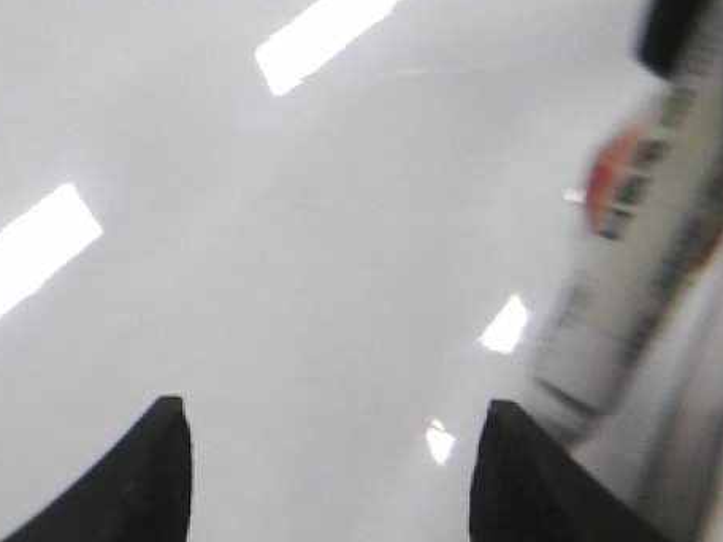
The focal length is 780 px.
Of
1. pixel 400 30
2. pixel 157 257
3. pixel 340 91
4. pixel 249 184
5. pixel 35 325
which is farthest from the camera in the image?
pixel 400 30

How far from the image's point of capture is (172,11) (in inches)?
10.92

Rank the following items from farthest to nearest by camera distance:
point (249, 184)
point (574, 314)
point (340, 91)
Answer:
point (340, 91) → point (249, 184) → point (574, 314)

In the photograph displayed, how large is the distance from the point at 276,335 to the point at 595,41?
247 mm

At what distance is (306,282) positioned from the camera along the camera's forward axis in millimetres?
236

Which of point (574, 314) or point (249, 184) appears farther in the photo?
point (249, 184)

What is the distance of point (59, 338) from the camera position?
0.648 ft

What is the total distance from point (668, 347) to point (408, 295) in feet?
0.34

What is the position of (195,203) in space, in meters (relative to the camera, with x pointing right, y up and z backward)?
(-0.051, 0.021, -0.236)

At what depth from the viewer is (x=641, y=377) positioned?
0.27m

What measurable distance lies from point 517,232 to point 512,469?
0.19 metres

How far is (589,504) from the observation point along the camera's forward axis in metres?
0.09

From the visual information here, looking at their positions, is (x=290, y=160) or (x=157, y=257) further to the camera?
(x=290, y=160)

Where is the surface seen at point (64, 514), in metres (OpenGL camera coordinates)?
(-0.030, -0.025, -0.081)

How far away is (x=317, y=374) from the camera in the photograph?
220 millimetres

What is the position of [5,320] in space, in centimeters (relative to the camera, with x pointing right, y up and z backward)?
(-8.9, -1.2, -19.5)

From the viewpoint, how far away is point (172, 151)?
0.797ft

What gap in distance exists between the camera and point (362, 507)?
20.4 cm

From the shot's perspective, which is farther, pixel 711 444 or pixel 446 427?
pixel 711 444

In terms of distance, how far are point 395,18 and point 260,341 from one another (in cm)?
17.3

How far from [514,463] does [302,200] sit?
0.17 m

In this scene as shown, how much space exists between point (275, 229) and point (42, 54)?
0.09 m

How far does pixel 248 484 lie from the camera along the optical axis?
19.6 centimetres
